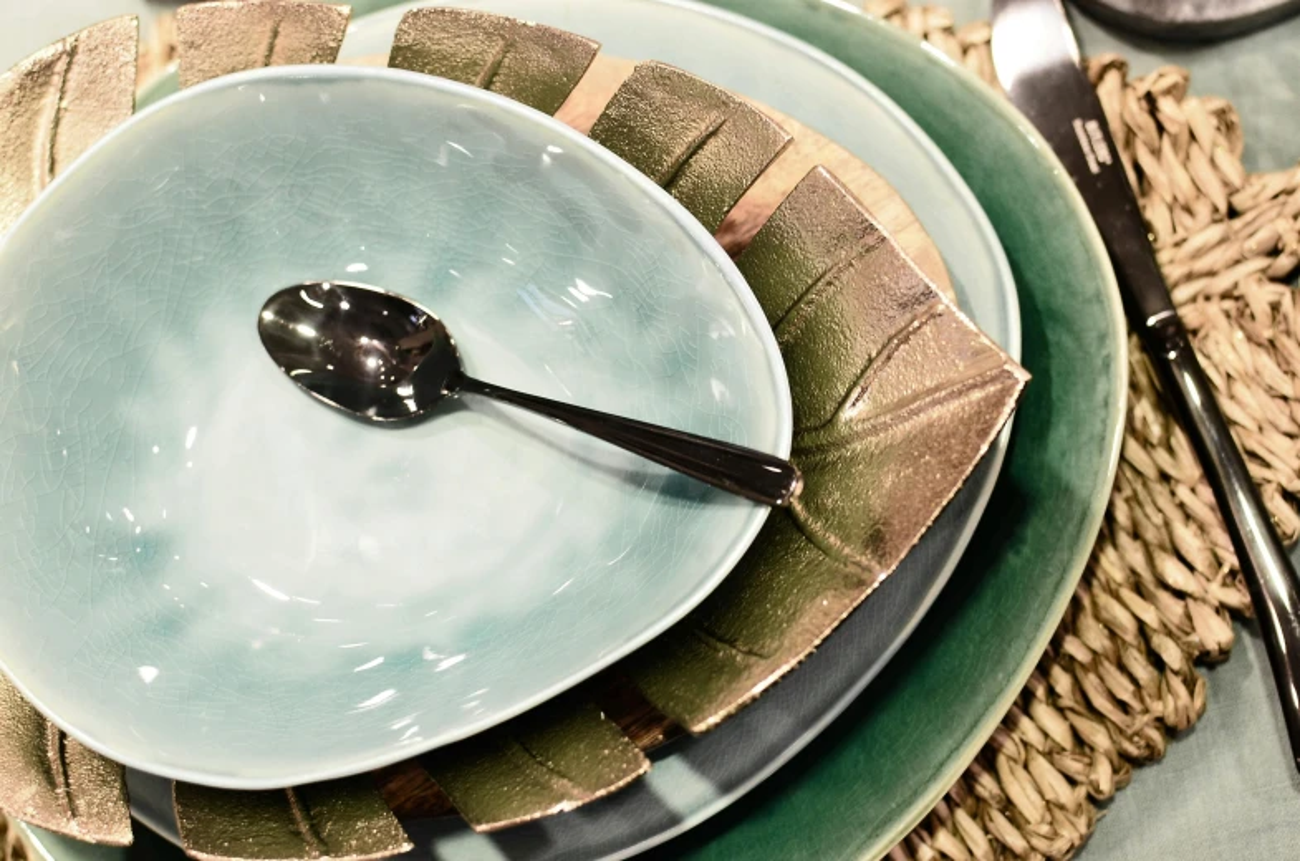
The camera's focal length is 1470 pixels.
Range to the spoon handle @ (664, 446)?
34.3 cm.
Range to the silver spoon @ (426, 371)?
39.6 cm.
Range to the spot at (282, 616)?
38.1 cm.
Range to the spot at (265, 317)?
40.5 cm.
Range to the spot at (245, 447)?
40.3 cm.
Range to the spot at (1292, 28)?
46.1 cm.
